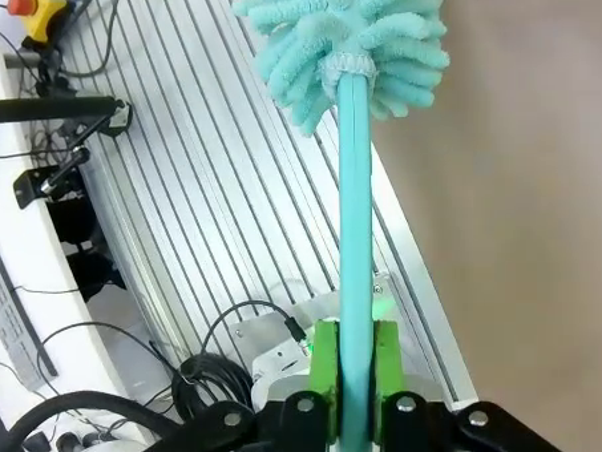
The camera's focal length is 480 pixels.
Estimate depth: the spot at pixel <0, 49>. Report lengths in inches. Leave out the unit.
25.2
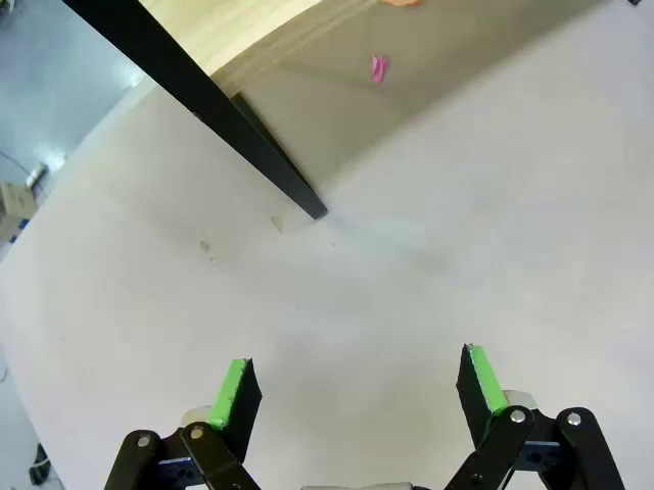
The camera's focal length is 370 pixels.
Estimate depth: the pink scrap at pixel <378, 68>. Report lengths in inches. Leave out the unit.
10.5
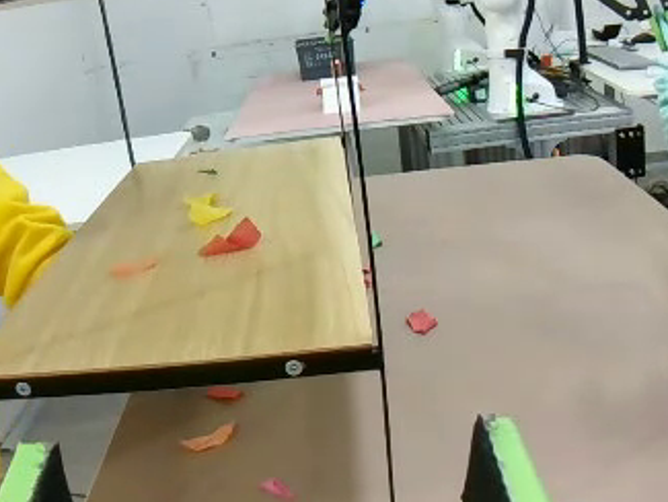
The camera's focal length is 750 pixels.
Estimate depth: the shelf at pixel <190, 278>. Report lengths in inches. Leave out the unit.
16.1
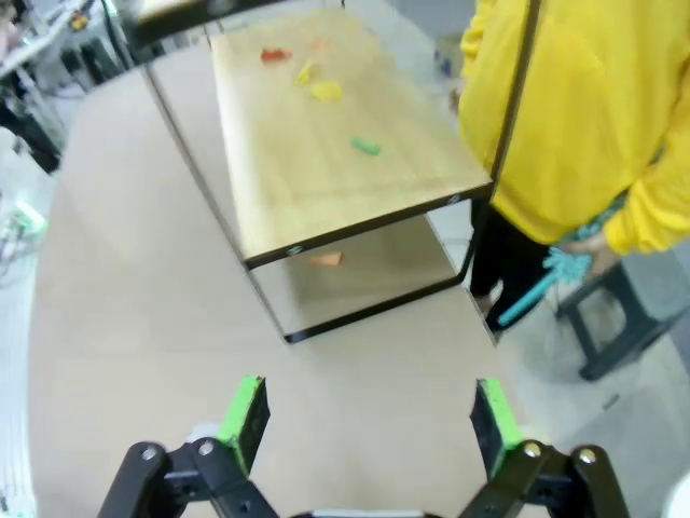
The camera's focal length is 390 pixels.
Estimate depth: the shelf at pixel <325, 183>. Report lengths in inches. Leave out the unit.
12.0
